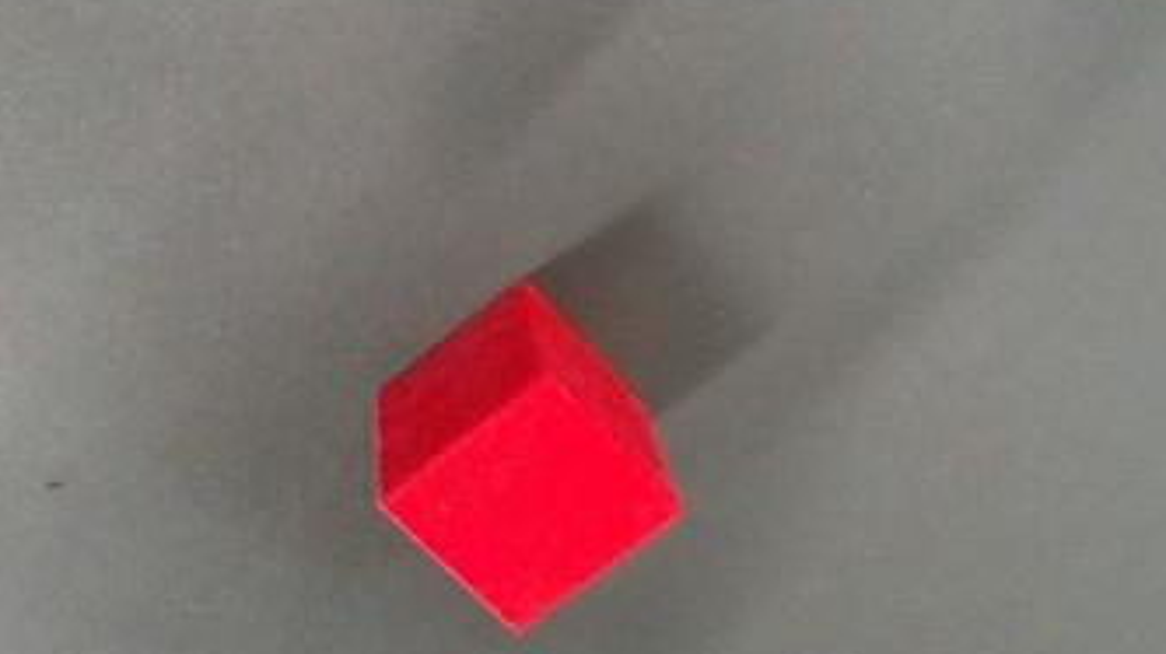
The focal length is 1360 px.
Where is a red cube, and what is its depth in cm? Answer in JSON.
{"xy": [519, 456], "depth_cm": 21.0}
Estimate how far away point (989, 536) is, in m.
0.270
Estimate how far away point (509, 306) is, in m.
0.235
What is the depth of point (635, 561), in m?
0.267
